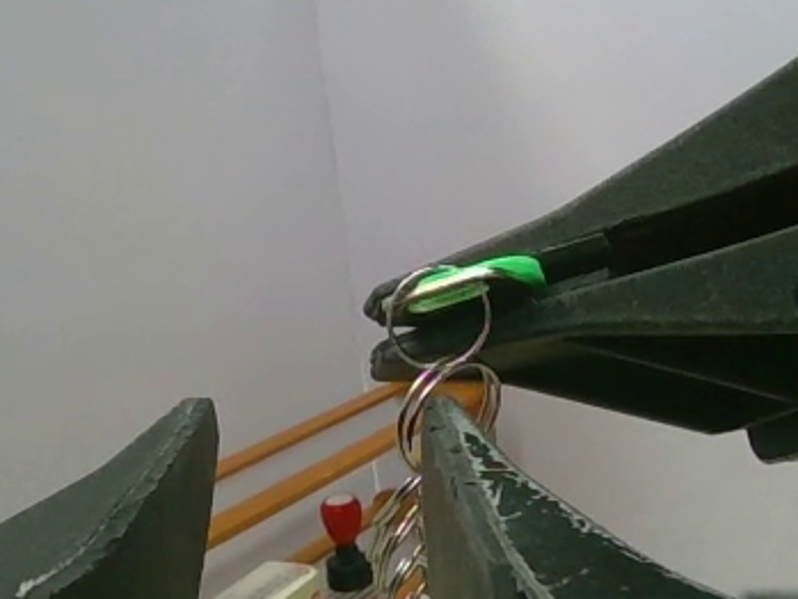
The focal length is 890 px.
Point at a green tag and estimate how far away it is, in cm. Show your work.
Pixel: (453, 284)
Edge pixels: (410, 296), (541, 264)
Size in the image = √((541 − 410)² + (296 − 264)²) = 135 px
Real size ≈ 2.4 cm
Depth = focal length × real size / size in the image = 890 × 2.4 / 135 = 15.8 cm
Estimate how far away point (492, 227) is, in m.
0.880
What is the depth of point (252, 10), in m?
0.893
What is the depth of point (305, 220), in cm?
94.4
